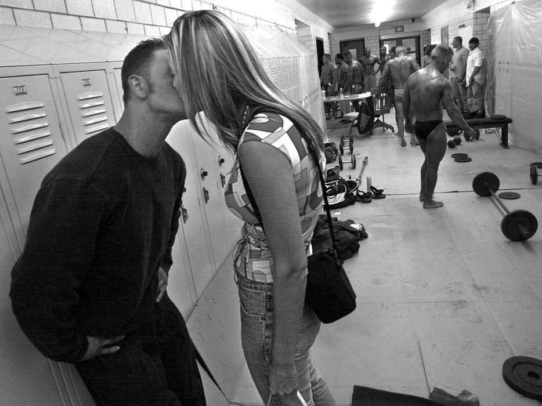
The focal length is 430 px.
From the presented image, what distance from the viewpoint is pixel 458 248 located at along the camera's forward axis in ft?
12.5

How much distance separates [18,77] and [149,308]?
0.81 meters

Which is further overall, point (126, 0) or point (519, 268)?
point (519, 268)

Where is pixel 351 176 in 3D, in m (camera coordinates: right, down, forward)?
(1.22, -0.41, 6.46)

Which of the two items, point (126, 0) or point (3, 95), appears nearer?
point (3, 95)

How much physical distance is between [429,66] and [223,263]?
3.39 m

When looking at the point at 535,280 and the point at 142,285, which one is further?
the point at 535,280

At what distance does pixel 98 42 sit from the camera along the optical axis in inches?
78.1

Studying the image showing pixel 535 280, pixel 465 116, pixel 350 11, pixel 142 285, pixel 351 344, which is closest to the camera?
pixel 142 285

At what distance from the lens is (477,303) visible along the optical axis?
2.93 m

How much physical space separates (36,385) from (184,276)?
3.52 feet

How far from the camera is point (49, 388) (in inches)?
51.4

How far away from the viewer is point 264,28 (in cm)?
562

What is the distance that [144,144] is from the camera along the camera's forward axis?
1188 mm

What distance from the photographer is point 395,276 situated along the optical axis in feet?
11.2

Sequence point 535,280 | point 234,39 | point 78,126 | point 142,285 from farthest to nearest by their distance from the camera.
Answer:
point 535,280
point 78,126
point 142,285
point 234,39

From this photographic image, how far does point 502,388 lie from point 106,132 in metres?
2.22

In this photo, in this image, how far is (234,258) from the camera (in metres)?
1.25

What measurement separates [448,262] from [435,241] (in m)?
0.45

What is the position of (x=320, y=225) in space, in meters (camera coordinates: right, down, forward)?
(0.45, 0.21, 3.88)

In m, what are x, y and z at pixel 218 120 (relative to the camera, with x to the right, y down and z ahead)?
(-0.12, -0.19, 0.99)

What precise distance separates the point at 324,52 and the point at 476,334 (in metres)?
14.5

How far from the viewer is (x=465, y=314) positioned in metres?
2.83
